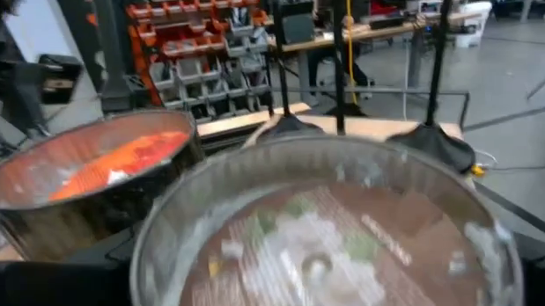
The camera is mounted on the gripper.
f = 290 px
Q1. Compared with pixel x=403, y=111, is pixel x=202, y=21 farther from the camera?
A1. No

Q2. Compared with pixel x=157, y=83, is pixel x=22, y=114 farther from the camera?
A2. No

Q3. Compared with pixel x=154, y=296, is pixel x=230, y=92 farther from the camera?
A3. Yes

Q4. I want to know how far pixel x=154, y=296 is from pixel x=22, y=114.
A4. 0.26 m

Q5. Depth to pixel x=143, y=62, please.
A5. 2.23 m

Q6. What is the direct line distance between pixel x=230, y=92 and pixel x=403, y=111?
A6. 1.81 m

